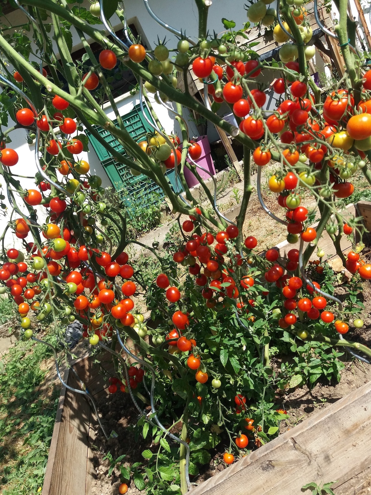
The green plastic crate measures 36 centimetres across.
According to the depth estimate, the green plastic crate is 249 centimetres from the camera.
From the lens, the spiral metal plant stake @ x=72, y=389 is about 122 centimetres away.
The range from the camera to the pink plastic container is 243 centimetres.
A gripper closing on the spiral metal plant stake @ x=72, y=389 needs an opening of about 4 centimetres.
